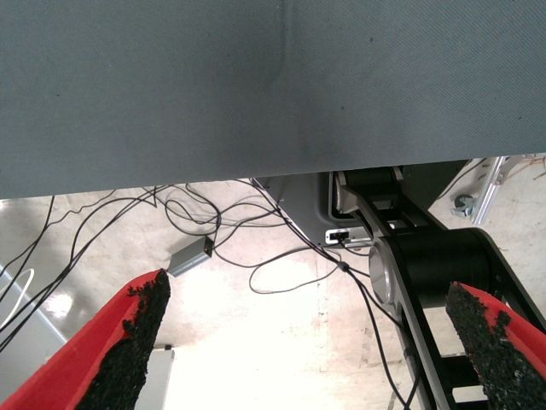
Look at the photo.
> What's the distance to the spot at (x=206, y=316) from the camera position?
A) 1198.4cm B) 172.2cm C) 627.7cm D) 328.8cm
B) 172.2cm
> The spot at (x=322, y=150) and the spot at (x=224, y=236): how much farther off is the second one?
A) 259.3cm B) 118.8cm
B) 118.8cm
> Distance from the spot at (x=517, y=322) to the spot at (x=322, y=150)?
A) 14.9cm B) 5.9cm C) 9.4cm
A) 14.9cm
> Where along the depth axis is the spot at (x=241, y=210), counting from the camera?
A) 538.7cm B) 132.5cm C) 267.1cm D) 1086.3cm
B) 132.5cm
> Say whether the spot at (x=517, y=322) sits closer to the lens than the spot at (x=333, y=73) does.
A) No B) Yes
B) Yes
